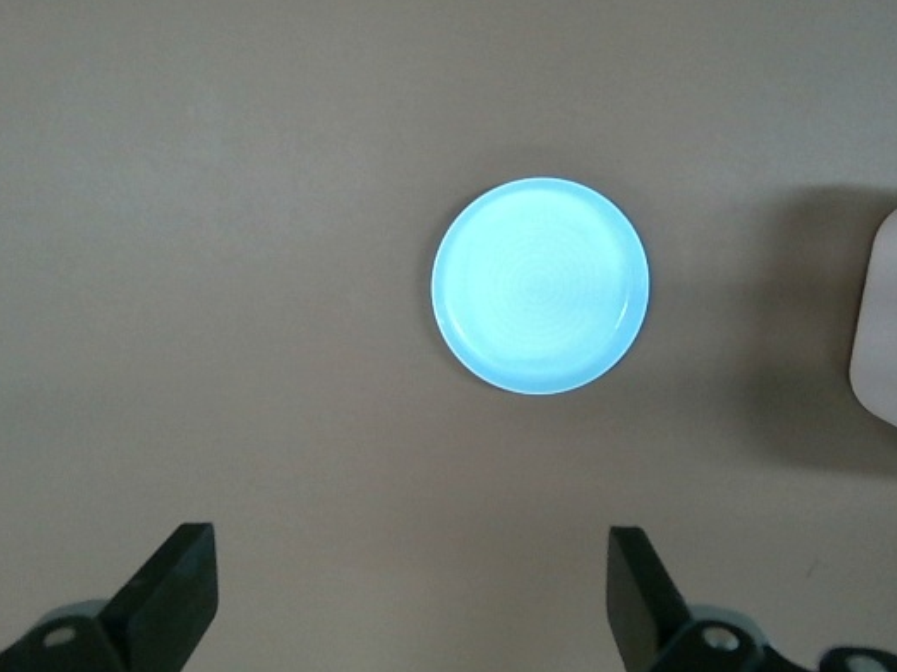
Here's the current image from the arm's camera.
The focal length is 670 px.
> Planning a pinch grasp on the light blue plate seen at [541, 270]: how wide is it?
Close to 7.3 in.
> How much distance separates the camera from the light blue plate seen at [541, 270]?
Depth: 22.9 in.
